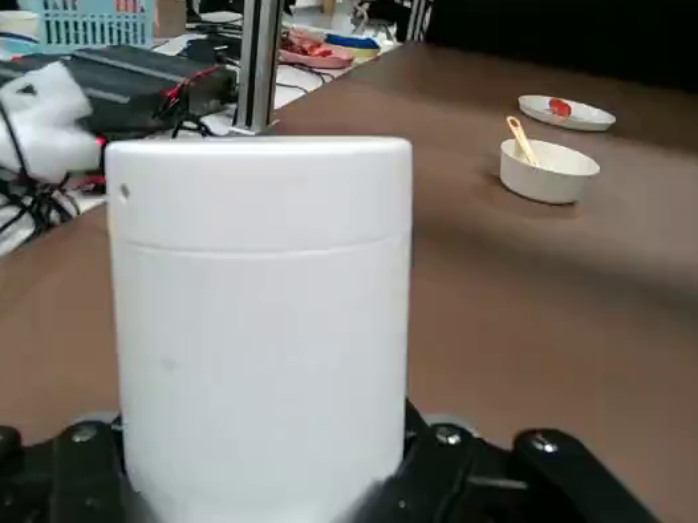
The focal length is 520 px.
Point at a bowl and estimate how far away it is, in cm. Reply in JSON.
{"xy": [554, 183], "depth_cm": 60.8}
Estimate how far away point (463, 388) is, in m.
0.335
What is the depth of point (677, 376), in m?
0.370
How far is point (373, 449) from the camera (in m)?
0.092
